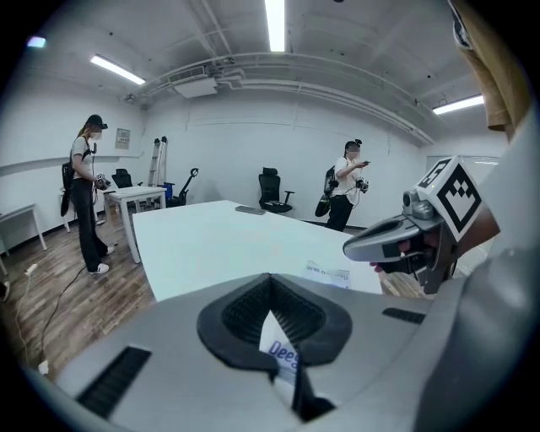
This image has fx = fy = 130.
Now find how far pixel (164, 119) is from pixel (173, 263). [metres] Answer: 4.460
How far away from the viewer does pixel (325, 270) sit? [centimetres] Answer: 25.6
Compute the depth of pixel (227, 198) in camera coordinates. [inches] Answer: 117.4
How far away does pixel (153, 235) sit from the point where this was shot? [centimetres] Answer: 30.2
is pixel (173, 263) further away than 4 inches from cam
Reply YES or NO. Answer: YES
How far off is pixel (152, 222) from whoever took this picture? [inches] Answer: 15.2
